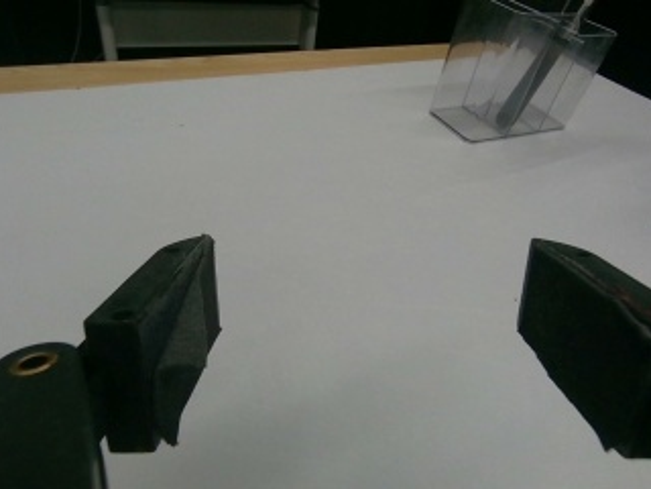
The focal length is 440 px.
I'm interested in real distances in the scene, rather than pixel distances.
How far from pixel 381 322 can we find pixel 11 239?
187 mm

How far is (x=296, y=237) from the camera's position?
0.250 m

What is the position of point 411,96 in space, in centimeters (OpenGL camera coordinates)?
(8.3, 14.1, -42.3)

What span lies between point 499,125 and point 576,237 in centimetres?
12.3

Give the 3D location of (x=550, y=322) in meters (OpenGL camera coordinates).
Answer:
(0.046, -0.016, -0.090)

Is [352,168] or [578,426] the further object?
[352,168]

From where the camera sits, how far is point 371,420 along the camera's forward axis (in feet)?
0.579

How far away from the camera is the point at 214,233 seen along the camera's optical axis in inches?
9.56

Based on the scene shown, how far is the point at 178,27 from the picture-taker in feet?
5.033

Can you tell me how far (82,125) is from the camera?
30.1cm

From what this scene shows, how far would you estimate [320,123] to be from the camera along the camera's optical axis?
356 mm

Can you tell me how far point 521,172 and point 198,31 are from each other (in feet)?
5.062

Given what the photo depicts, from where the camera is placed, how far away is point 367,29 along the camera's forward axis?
185.0 centimetres

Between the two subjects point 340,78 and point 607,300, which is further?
point 340,78

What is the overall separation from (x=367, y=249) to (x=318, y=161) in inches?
3.56

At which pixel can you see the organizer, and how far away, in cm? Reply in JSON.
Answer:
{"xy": [519, 70], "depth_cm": 33.3}

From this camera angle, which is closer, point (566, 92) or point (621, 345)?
point (621, 345)

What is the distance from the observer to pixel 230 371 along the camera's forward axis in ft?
0.601
